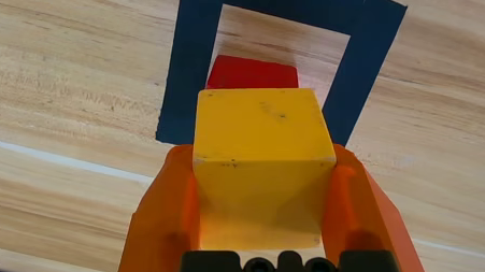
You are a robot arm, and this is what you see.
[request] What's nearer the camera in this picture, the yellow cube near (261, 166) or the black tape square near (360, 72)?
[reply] yellow cube
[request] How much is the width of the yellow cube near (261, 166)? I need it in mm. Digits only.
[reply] 39
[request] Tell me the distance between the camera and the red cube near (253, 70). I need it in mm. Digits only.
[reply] 199
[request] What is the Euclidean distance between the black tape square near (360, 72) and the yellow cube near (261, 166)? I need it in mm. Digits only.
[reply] 111
